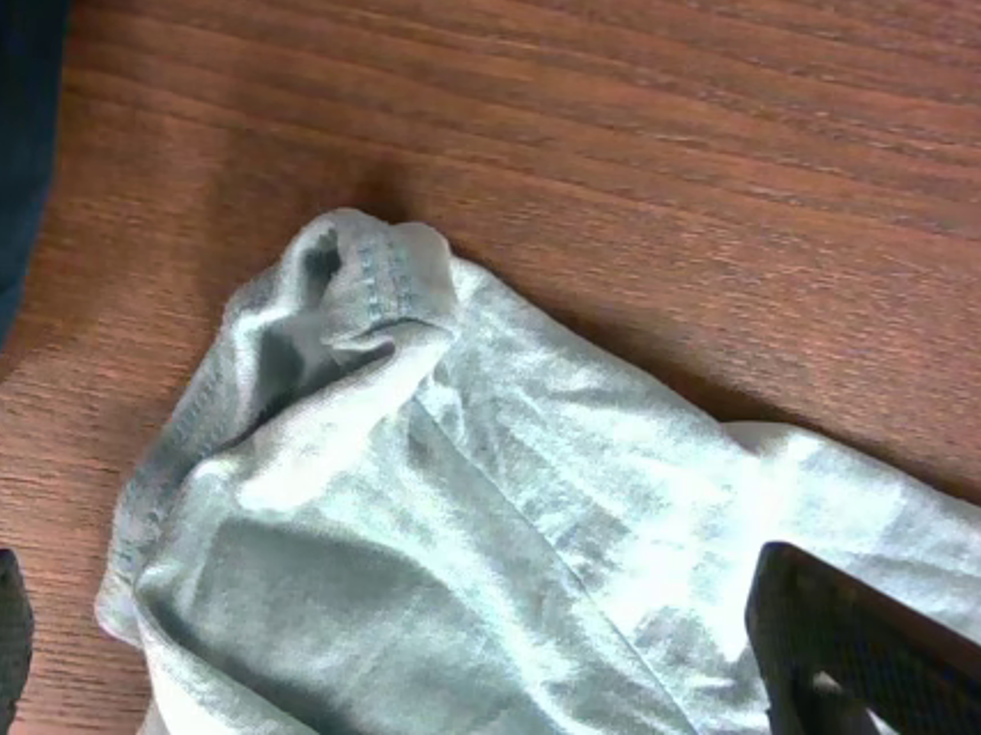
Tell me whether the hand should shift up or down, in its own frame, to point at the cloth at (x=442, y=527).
down

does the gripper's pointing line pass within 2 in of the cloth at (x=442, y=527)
yes

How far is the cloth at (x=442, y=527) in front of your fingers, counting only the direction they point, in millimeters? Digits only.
54

